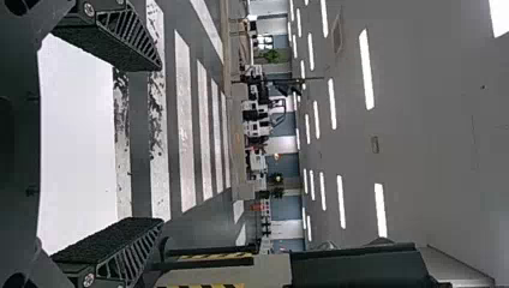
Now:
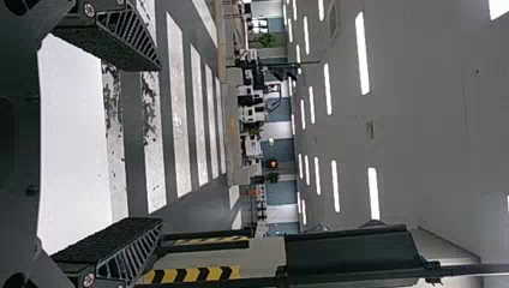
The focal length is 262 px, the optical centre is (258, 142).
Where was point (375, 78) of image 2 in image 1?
[379, 93]
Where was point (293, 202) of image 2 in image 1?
[298, 217]
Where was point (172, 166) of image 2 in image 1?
[177, 180]
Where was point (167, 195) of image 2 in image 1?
[171, 209]
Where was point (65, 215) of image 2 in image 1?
[72, 231]
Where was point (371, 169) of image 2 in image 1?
[377, 185]
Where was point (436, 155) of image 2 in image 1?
[443, 171]
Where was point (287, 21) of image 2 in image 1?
[292, 37]
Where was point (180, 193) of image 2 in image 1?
[185, 208]
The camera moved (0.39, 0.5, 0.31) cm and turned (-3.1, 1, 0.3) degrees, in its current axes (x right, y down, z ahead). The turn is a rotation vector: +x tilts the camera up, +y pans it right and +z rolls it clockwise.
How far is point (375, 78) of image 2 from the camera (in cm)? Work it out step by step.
In image 1: (379, 93)
Lens distortion: small
With the camera's turn undone = (379, 93) rotated by (3.1, -1, -0.3) degrees = (375, 78)
Parallax in x = 375 − 375 = 0 px, too small to triangulate
Depth ≈ 373.3 cm
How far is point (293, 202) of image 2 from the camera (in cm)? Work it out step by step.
In image 1: (298, 217)
Lens distortion: small
With the camera's turn undone = (298, 217) rotated by (3.1, -1, -0.3) degrees = (293, 202)
Parallax in x = 293 − 293 = 0 px, too small to triangulate
Depth ≈ 1370.9 cm
